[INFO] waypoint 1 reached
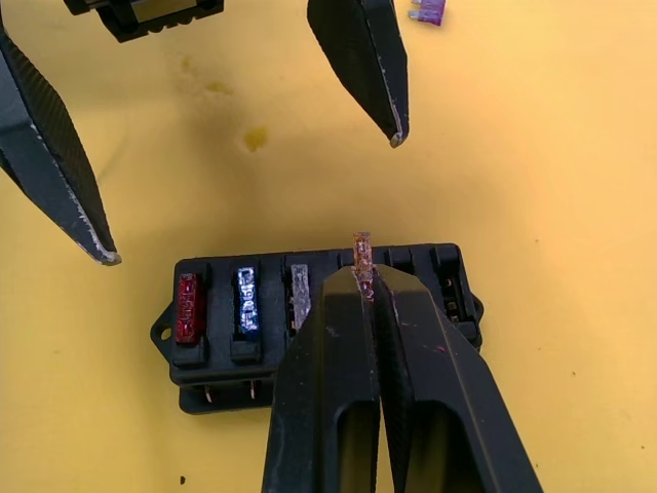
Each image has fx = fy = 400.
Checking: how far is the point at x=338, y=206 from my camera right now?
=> 0.161 m
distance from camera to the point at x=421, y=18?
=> 0.203 m
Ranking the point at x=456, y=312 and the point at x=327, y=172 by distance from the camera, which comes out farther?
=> the point at x=327, y=172
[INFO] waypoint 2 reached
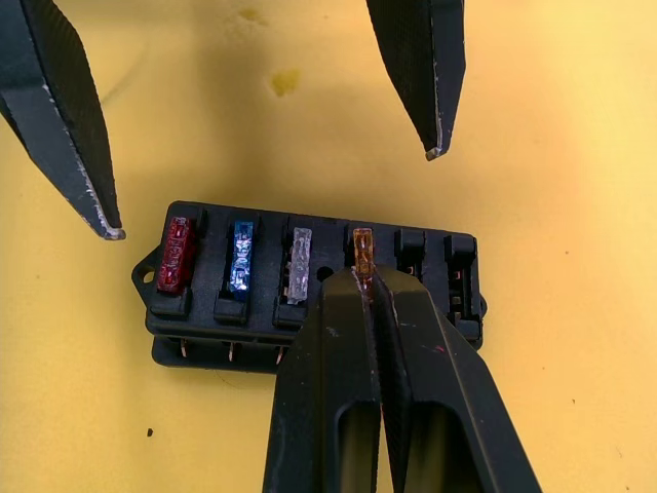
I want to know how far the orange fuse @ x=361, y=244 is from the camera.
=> 0.107 m
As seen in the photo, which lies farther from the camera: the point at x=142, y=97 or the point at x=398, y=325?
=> the point at x=142, y=97
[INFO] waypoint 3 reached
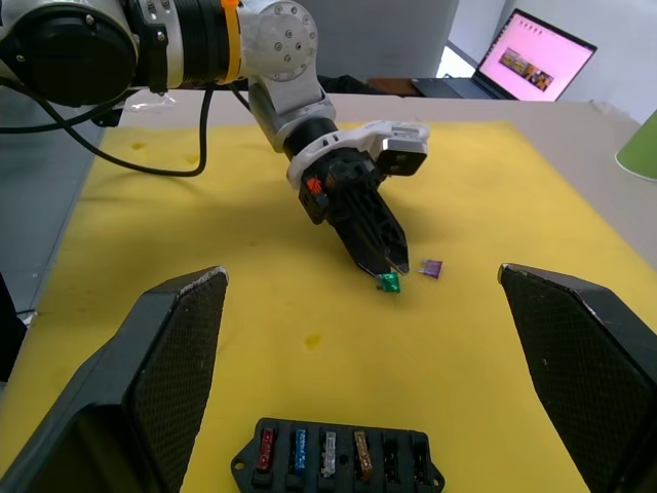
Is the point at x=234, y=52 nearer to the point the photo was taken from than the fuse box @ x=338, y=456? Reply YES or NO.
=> NO
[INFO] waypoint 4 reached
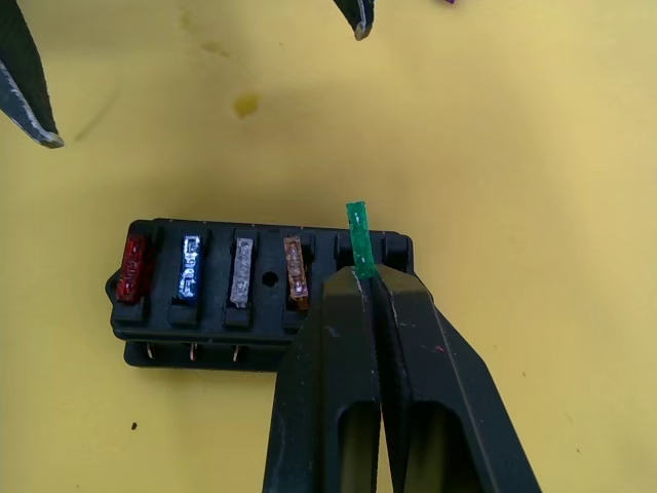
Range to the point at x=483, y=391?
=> 0.063 m
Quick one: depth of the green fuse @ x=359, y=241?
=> 0.101 m
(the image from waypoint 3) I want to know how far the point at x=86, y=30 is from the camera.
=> 0.210 m
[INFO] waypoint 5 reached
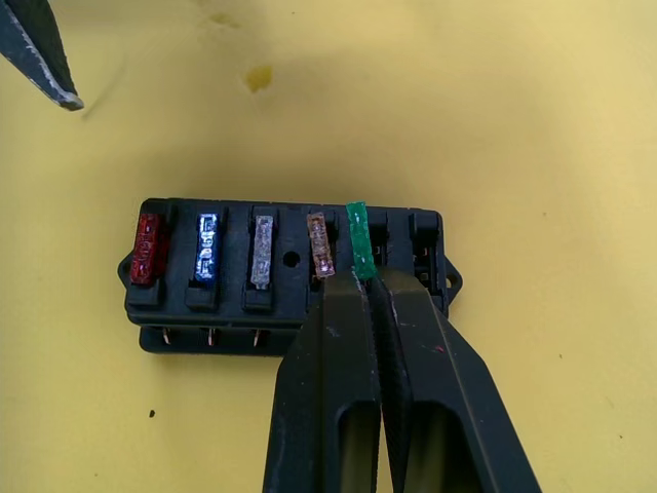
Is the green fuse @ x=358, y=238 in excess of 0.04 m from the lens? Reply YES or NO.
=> YES
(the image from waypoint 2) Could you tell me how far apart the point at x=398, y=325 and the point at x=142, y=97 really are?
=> 0.130 m
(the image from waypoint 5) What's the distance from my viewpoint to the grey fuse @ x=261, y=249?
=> 0.115 m
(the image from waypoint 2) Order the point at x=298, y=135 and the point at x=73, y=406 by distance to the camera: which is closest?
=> the point at x=73, y=406
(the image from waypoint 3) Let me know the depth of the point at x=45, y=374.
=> 0.237 m
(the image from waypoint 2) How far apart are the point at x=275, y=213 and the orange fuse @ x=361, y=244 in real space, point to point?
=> 0.029 m
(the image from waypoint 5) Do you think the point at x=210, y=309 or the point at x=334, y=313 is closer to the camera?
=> the point at x=334, y=313
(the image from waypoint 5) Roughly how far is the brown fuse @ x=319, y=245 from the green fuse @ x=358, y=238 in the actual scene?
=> 0.012 m
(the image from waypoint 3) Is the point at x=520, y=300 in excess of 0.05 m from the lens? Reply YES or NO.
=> YES
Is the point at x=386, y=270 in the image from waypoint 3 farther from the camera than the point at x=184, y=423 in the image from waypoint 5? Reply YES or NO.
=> YES
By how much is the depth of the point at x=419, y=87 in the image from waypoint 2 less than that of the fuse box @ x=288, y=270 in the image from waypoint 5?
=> 0.021 m
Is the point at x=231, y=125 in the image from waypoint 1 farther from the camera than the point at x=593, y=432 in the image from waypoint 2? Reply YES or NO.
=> YES
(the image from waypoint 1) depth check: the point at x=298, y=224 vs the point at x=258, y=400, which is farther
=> the point at x=298, y=224
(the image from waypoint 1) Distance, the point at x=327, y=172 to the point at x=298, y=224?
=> 0.027 m
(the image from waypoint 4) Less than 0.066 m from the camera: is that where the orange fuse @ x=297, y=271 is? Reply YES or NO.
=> NO
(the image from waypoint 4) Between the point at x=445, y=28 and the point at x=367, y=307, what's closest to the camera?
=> the point at x=367, y=307
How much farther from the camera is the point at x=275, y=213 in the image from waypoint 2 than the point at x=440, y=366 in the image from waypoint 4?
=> 0.056 m
